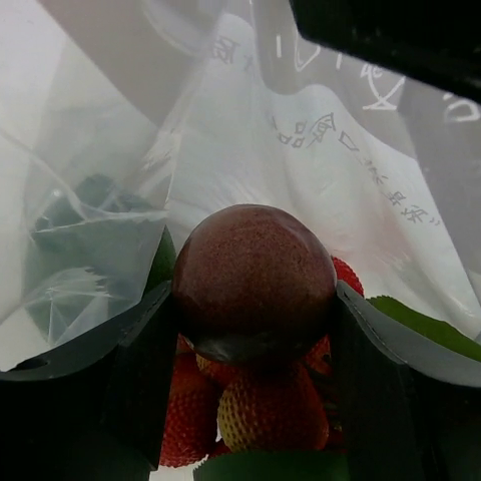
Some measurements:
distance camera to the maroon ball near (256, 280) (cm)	11.5
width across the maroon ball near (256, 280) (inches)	2.1
